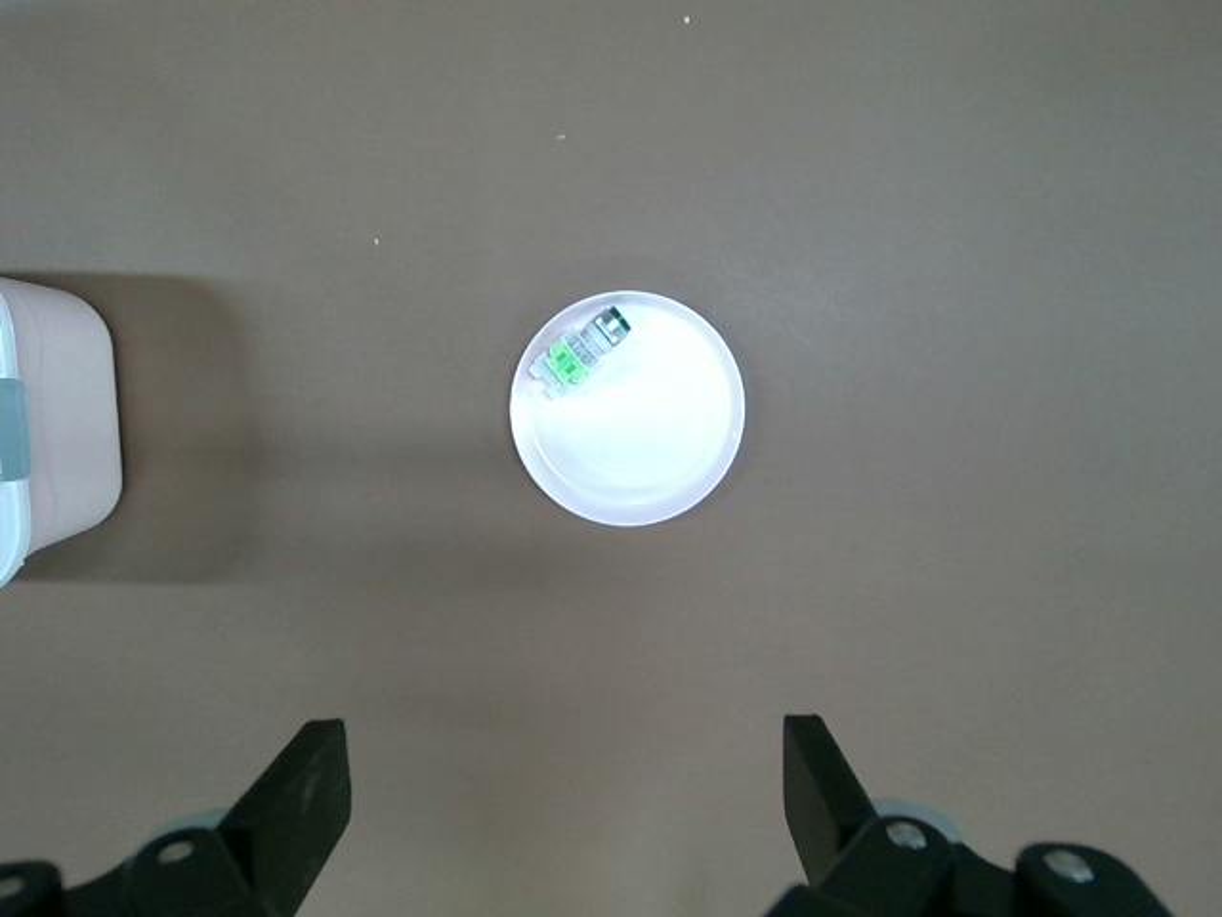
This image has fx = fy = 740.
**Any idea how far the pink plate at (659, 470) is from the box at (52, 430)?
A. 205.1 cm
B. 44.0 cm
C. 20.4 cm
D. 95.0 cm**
B. 44.0 cm

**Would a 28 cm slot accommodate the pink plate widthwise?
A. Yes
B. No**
A. Yes

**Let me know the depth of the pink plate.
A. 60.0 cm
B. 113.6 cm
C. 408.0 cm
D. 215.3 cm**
A. 60.0 cm

